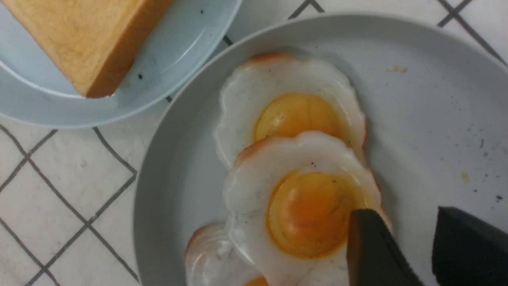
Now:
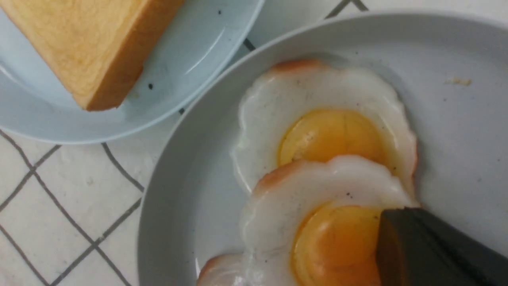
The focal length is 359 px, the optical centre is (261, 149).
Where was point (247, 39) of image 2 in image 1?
[226, 36]
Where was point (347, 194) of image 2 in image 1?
[312, 163]
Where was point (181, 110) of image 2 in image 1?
[168, 98]
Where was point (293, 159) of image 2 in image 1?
[267, 135]
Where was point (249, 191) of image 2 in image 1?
[229, 166]
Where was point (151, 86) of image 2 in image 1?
[140, 77]
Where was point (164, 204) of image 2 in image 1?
[154, 179]
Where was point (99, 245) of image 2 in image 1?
[92, 224]
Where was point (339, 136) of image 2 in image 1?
[304, 116]
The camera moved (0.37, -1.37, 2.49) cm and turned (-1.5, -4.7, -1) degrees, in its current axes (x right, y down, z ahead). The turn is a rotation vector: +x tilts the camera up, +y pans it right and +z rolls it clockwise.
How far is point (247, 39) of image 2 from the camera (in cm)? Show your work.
Match in image 1: (226, 36)
Lens distortion: small
Corrected for the turn = (226, 36) rotated by (1.5, 4.7, 1) degrees = (257, 26)
Disparity in y = 26 - 39 = -13 px
Pixels from centre = 26 - 149 = -123 px
Depth = (focal length × move down - pixels from centre × move ahead) / disparity = (359 × (-1.37) - (-123) × 2.49) / (-13) = (-491.83 - (-306.27)) / (-13) = -185.56 / (-13) = 14.3 cm
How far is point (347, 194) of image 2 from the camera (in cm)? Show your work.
Match in image 1: (312, 163)
Lens distortion: small
Corrected for the turn = (312, 163) rotated by (1.5, 4.7, 1) degrees = (342, 155)
Disparity in y = 155 - 194 = -39 px
Pixels from centre = 155 - 149 = 6 px
Depth = (focal length × move down - pixels from centre × move ahead) / disparity = (359 × (-1.37) - 6 × 2.49) / (-39) = (-491.83 - 14.94) / (-39) = -506.77 / (-39) = 13.0 cm
